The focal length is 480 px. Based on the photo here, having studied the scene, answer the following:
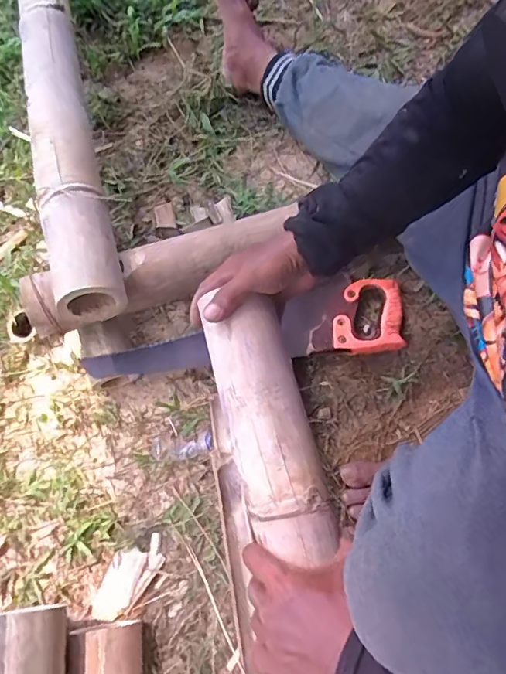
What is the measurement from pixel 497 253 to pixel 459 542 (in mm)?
163

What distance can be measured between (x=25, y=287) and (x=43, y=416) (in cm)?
20.2

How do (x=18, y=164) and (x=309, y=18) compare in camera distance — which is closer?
(x=18, y=164)

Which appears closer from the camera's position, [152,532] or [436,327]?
[152,532]

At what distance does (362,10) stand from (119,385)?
897mm

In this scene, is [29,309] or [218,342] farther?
[29,309]

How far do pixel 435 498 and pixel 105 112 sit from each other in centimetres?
92.8

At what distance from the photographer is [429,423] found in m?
0.667

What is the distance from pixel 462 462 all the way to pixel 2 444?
64.1 cm

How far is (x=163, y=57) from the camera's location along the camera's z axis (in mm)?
980

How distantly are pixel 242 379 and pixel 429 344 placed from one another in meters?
0.357

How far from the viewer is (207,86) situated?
35.69 inches

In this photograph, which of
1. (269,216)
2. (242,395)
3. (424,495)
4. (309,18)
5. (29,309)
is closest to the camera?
(424,495)

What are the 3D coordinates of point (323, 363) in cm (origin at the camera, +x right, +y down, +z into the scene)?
(10.4, 4.0, 71.7)

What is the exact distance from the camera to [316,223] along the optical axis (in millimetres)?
463

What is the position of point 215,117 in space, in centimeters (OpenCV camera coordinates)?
(-6.9, -40.5, 89.1)

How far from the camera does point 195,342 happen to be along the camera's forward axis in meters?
0.684

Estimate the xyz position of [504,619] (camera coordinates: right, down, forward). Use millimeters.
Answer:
(119, 134, 230)

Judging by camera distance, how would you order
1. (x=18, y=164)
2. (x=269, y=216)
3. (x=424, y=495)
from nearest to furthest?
1. (x=424, y=495)
2. (x=269, y=216)
3. (x=18, y=164)

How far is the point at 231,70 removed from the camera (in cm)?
87.8

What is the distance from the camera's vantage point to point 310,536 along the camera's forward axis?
1.433 feet

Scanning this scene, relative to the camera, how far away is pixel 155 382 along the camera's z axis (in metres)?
0.715

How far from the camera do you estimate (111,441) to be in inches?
27.35
